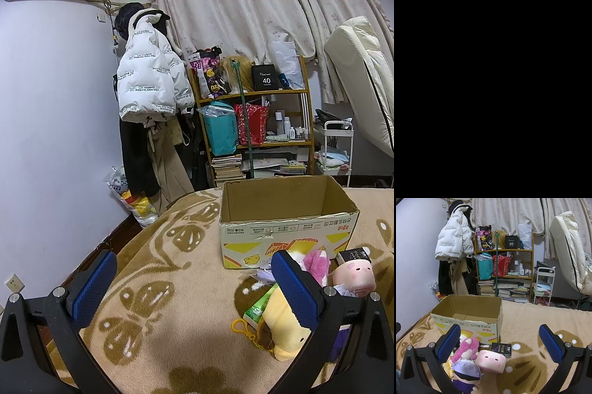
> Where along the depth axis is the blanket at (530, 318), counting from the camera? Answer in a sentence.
The z-distance from the camera to the blanket at (530, 318) is 395 mm.
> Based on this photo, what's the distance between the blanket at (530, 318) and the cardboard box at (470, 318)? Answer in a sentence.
A string stretched from the blanket at (530, 318) to the cardboard box at (470, 318) would measure 277 mm.
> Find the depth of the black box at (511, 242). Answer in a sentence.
The range from the camera to the black box at (511, 242) is 903 mm.
